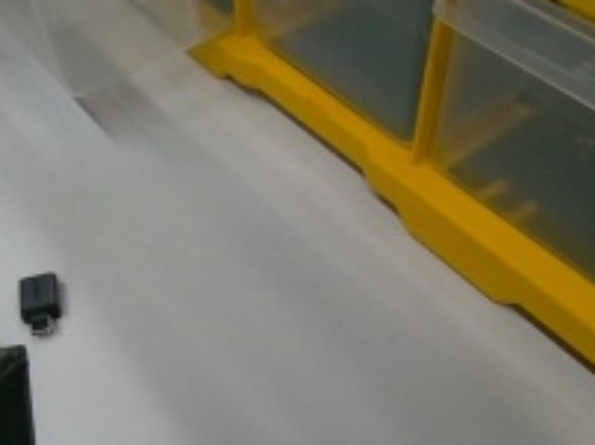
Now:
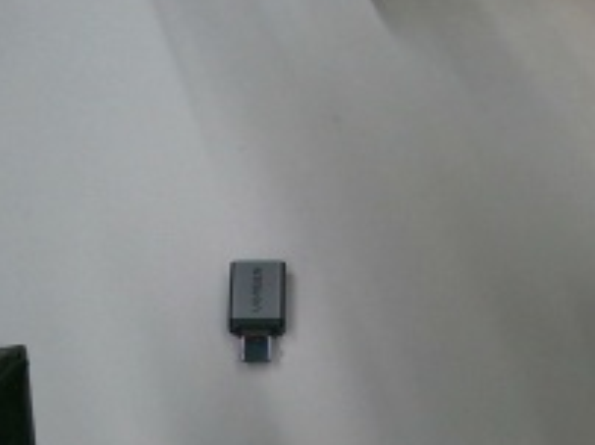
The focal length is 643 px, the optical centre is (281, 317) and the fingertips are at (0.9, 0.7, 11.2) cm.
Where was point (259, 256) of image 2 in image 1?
[37, 273]
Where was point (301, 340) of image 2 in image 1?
[74, 320]
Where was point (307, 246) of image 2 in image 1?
[72, 265]
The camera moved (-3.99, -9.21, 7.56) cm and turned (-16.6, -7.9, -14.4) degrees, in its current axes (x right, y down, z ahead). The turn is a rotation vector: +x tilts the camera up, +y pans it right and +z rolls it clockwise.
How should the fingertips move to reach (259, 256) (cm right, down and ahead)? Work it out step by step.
In image 1: (37, 273)
Lens distortion: small
Corrected for the turn = (37, 273) rotated by (16.6, 7.9, 14.4) degrees = (162, 32)
Parallax in y = 32 - 256 = -224 px
Pixels from centre = 32 - 317 = -285 px
Depth = (focal length · move down - pixels from centre · move ahead) / parallax = (643 · (-9.21) - (-285) · 7.56) / (-224) = (-5922.03 - (-2154.6)) / (-224) = -3767.43 / (-224) = 16.8 cm
Right of the camera = (x - centre x) · depth / focal length = (259 - 281) · 16.8 / 643 = -0.6 cm
Down from the camera = (y - centre y) · depth / focal length = (256 - 317) · 16.8 / 643 = -1.6 cm
Offset = (right, down, depth) - fingertips = (-0.6, -1.6, 16.8) - (0.9, 0.7, 11.2) = (-1.5, -2.3, 5.6) cm
If I closed now, would that point be between the fingertips? no
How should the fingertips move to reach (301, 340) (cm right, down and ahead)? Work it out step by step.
In image 1: (74, 320)
Lens distortion: small
Corrected for the turn = (74, 320) rotated by (16.6, 7.9, 14.4) degrees = (189, 91)
Parallax in y = 91 - 340 = -249 px
Pixels from centre = 91 - 317 = -226 px
Depth = (focal length · move down - pixels from centre · move ahead) / parallax = (643 · (-9.21) - (-226) · 7.56) / (-249) = (-5922.03 - (-1708.56)) / (-249) = -4213.47 / (-249) = 16.9 cm
Right of the camera = (x - centre x) · depth / focal length = (301 - 281) · 16.9 / 643 = 0.5 cm
Down from the camera = (y - centre y) · depth / focal length = (340 - 317) · 16.9 / 643 = 0.6 cm
Offset = (right, down, depth) - fingertips = (0.5, 0.6, 16.9) - (0.9, 0.7, 11.2) = (-0.4, -0.1, 5.7) cm
If I closed now, would that point be between the fingertips? no
